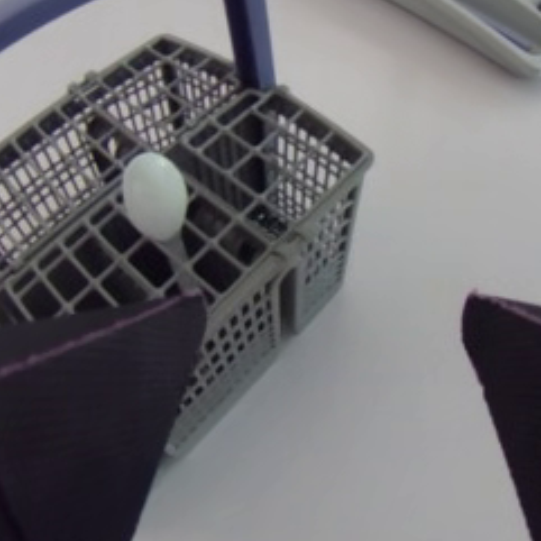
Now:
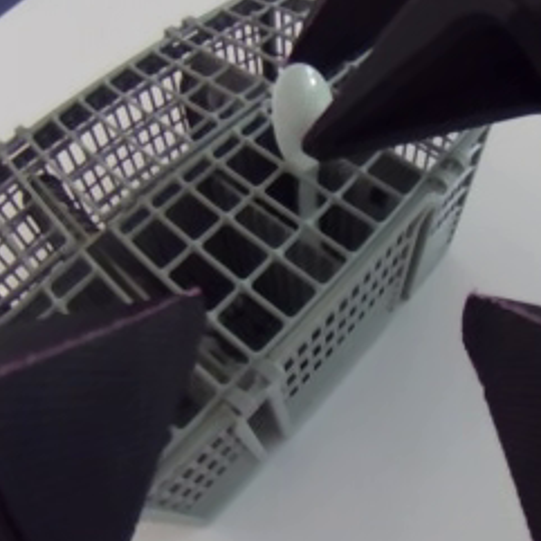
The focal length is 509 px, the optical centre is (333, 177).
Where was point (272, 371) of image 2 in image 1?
hidden
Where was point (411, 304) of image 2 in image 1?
[304, 336]
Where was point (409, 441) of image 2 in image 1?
[291, 464]
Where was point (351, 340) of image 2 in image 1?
[226, 377]
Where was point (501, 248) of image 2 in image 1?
[396, 282]
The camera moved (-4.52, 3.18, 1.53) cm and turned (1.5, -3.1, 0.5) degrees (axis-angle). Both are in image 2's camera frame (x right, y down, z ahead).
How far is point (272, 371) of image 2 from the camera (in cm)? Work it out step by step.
In image 1: hidden, so can't triangulate
Depth ≈ 13.4 cm
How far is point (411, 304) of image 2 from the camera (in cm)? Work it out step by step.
In image 1: (304, 336)
Lens distortion: too large to triangulate
Depth ≈ 27.3 cm
